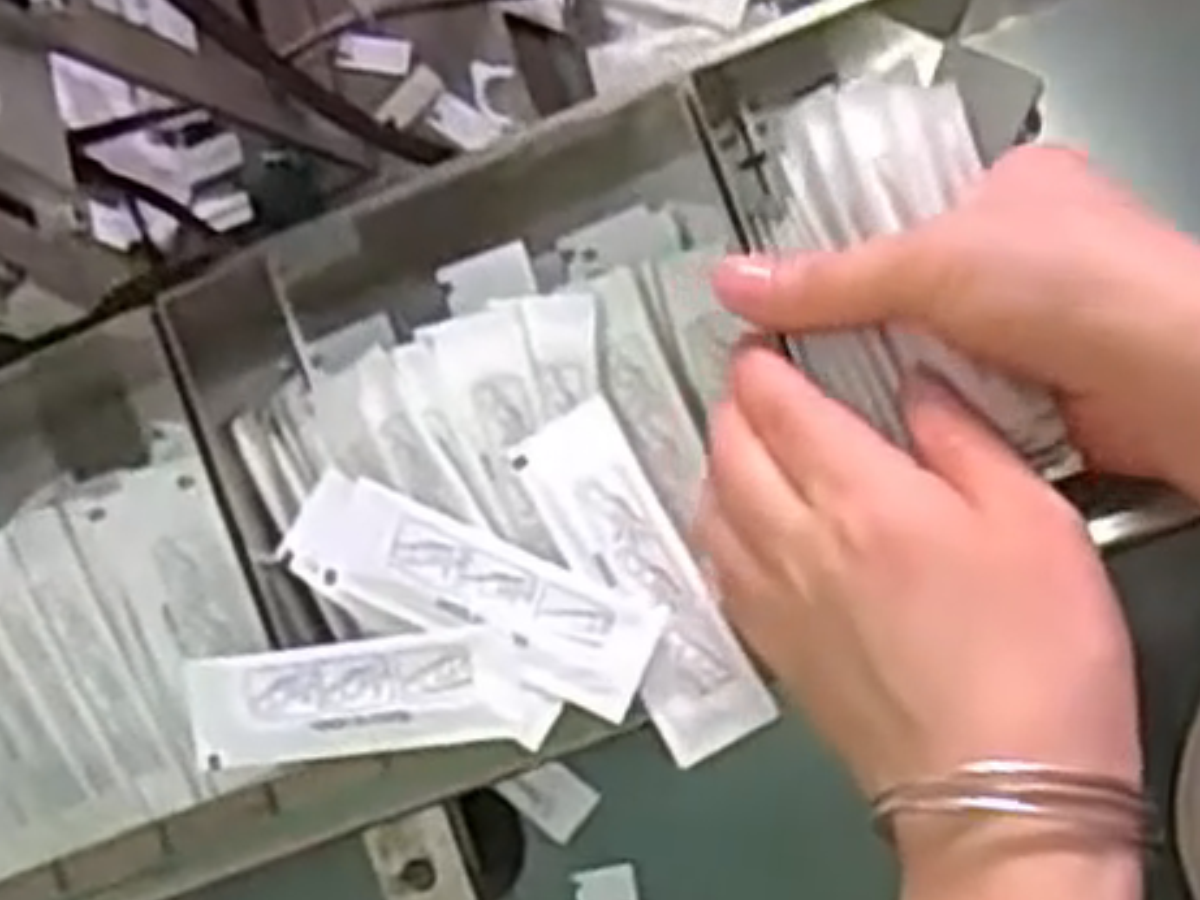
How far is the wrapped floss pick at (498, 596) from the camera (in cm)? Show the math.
Edges: (296, 516), (646, 672)
Real size ~ 9.9 cm
Size in the image = sqrt((646 - 296)**2 + (672 - 516)**2) = 383 px
Focal length ~ 1830 px
Distance from the camera = focal length * real size / size in the image = 1830 * 9.9 / 383 = 47.3 cm
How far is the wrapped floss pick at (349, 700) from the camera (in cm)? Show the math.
Edges: (192, 729), (561, 700)
Real size ~ 9.6 cm
Size in the image = sqrt((561 - 192)**2 + (729 - 700)**2) = 370 px
Distance from the camera = focal length * real size / size in the image = 1830 * 9.6 / 370 = 47.5 cm
